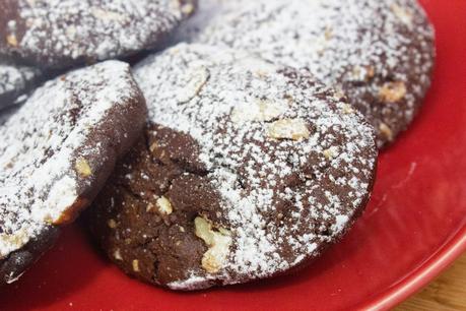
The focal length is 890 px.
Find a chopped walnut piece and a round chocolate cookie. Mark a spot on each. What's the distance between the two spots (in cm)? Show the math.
Chopped walnut piece: pixel (288, 129), depth ~ 22.6 cm
Round chocolate cookie: pixel (233, 171), depth ~ 22.4 cm
Offset across the image ~ 1.8 cm
Depth offset = 22.6 - 22.4 = 0.2 cm
Total distance = sqrt(offset across the image**2 + depth offset**2) = sqrt(1.8**2 + 0.2**2) = 1.8 cm
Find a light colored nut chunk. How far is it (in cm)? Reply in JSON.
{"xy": [213, 244], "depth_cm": 22.3}
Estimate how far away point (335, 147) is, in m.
0.224
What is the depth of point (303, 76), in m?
0.241
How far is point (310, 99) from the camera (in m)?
0.232
